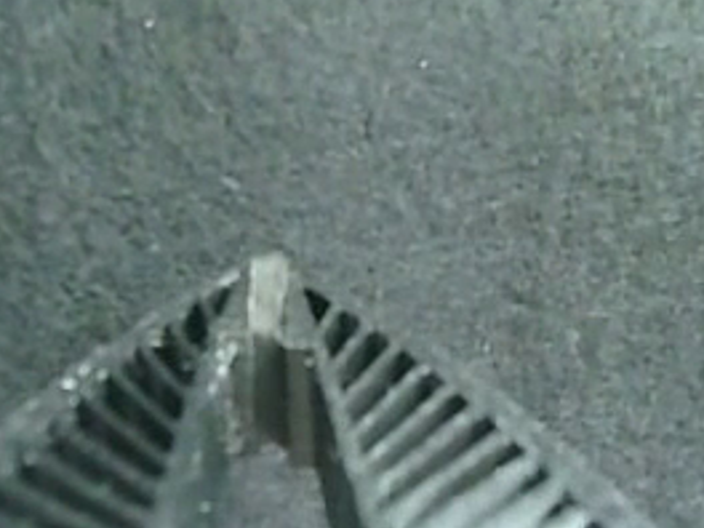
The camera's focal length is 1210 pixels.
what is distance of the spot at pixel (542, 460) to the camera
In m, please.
0.097
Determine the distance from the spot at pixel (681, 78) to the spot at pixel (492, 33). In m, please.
0.025
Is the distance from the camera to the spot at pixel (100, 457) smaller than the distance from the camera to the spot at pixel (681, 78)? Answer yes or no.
yes
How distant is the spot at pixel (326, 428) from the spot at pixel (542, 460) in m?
0.020
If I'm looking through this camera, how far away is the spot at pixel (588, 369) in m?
0.143
